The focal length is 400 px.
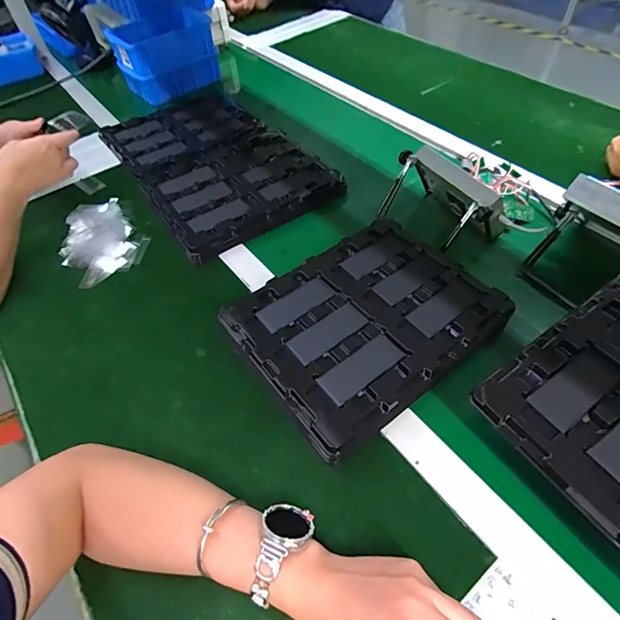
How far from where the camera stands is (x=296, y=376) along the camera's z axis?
1.371 feet

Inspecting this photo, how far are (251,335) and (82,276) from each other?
0.287 meters

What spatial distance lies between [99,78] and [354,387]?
114.1 centimetres

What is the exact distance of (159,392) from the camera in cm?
45.8

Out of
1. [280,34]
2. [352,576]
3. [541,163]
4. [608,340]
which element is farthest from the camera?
[280,34]

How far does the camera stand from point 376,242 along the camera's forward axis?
0.541 m

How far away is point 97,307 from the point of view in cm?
53.9

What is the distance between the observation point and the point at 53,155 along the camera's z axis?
0.586m

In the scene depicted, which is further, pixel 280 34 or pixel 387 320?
pixel 280 34

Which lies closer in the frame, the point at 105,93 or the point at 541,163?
the point at 541,163

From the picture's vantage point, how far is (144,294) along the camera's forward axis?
21.62 inches

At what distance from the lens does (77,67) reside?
1.017 meters

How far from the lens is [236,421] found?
43.3 cm

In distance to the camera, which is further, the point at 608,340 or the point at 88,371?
the point at 88,371

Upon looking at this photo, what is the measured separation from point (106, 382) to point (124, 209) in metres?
0.348

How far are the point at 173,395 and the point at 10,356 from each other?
224 mm

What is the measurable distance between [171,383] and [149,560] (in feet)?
0.628

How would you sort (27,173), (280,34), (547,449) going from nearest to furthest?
(547,449), (27,173), (280,34)

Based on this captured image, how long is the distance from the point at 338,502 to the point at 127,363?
0.954 feet

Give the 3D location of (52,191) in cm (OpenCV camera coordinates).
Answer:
(-44.9, -20.6, 69.9)

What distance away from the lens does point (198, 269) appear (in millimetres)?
574

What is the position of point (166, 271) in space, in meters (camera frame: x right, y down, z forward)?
(-0.204, -0.055, 0.571)

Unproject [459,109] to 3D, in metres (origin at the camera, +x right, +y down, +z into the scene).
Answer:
(0.294, -0.396, 0.792)
